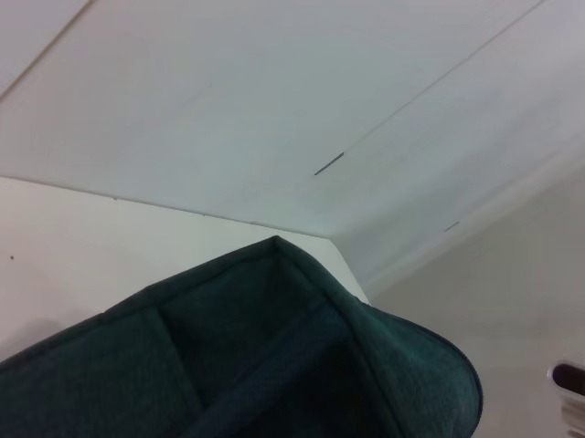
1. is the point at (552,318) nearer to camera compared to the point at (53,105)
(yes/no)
No.
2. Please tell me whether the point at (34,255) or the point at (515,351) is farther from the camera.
The point at (515,351).
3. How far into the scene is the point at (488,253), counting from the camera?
About 1.60 m.
